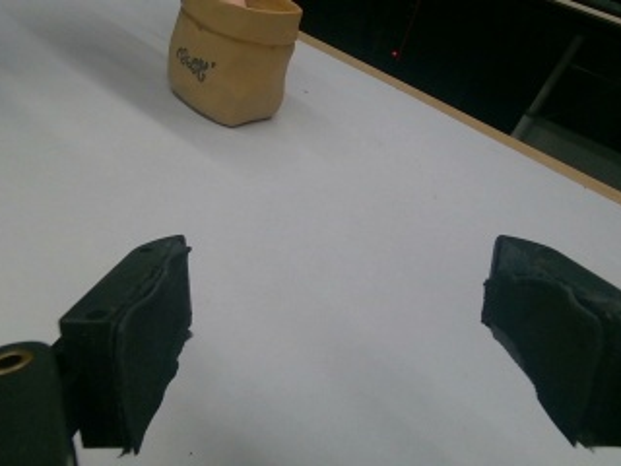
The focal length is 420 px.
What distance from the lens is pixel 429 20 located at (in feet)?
5.591

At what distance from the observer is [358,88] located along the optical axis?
1.370ft

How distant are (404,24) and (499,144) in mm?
1685

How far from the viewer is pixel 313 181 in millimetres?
263

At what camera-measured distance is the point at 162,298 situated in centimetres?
7.7

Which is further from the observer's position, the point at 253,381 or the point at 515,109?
the point at 515,109

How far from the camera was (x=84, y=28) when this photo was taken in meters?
0.354

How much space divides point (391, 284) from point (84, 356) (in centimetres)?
16.4

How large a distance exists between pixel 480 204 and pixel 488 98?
58.47 inches

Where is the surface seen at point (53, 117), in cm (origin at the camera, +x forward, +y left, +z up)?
(24.2, 15.0, 6.7)

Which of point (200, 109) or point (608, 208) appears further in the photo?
point (608, 208)

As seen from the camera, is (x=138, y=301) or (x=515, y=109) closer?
(x=138, y=301)

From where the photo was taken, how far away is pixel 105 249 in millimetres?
178

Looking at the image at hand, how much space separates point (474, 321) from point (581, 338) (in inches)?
5.55

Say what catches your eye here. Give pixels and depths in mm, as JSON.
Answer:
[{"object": "pouch", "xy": [229, 61], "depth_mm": 259}]

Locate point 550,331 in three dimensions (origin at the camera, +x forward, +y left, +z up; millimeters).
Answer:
(77, -44, -18)

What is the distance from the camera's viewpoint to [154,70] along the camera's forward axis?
0.327 meters

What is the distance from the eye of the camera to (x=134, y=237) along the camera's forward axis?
188 millimetres
